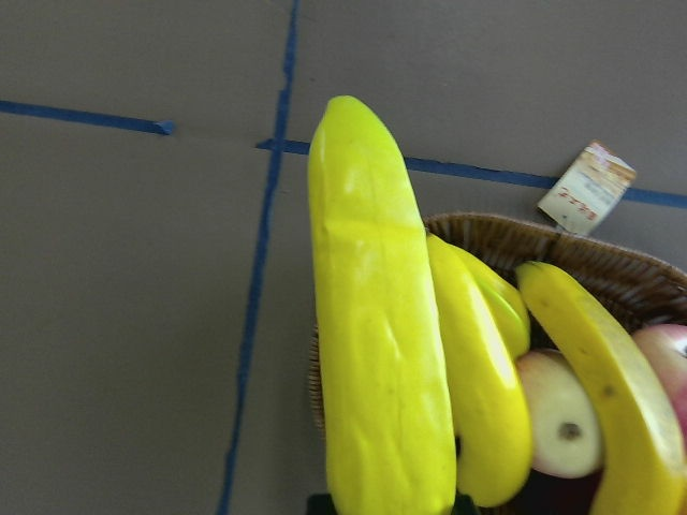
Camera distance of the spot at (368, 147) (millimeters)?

142 mm.

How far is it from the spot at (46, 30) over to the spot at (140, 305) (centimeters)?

25.0 cm.

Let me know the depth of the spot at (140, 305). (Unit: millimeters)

412 mm.

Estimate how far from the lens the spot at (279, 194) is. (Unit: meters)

0.407 m.

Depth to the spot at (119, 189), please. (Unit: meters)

0.416 m.

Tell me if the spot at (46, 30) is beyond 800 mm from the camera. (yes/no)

No.

